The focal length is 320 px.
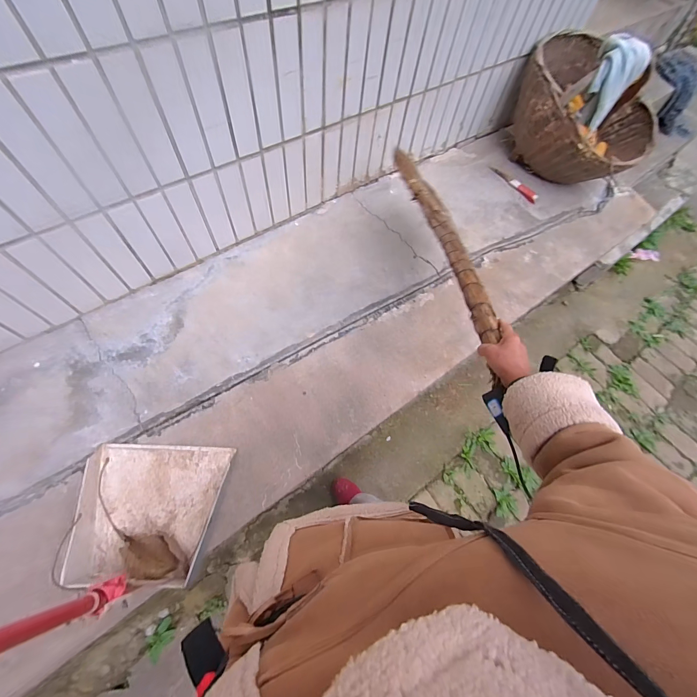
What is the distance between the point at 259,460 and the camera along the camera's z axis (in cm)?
73.9

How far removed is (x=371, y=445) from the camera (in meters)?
1.21

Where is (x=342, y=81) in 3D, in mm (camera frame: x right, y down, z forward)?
(-14, -658, 780)

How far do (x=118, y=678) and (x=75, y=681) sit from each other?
0.10 metres

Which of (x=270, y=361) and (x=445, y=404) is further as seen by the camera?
(x=445, y=404)

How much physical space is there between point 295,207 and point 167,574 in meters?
0.98

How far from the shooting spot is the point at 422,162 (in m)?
1.20

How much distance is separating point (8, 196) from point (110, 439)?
19.85 inches

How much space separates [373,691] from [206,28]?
85.7 cm

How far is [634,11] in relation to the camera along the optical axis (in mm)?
1315

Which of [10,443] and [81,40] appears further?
[10,443]

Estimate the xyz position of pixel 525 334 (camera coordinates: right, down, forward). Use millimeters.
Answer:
(804, -62, 1436)

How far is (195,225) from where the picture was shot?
83.2 cm

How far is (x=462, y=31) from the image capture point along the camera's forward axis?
0.88 meters

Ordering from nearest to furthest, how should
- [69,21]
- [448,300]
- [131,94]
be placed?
[69,21] < [131,94] < [448,300]

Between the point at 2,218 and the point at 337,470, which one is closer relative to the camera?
the point at 2,218

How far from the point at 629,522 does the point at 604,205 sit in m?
1.42

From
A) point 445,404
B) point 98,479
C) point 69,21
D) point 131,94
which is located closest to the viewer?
point 69,21

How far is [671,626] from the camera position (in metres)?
0.13

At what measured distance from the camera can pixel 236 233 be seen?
3.054 ft

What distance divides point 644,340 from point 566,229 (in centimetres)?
88.5

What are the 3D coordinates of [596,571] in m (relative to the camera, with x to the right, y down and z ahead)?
(0.124, 0.111, 0.157)

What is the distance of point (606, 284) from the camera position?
1.63 meters
